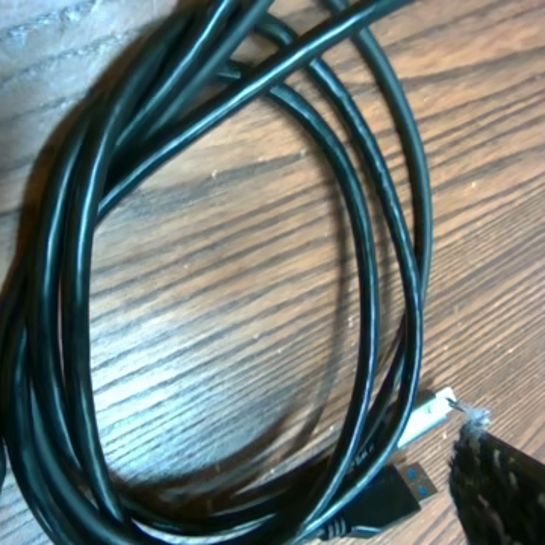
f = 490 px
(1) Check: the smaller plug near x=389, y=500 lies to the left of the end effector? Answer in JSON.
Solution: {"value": false}
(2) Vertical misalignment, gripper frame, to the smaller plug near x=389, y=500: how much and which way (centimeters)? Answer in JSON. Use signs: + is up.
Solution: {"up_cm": -5.7}
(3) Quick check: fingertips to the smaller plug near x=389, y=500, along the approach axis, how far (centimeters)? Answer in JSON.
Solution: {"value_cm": 3.4}
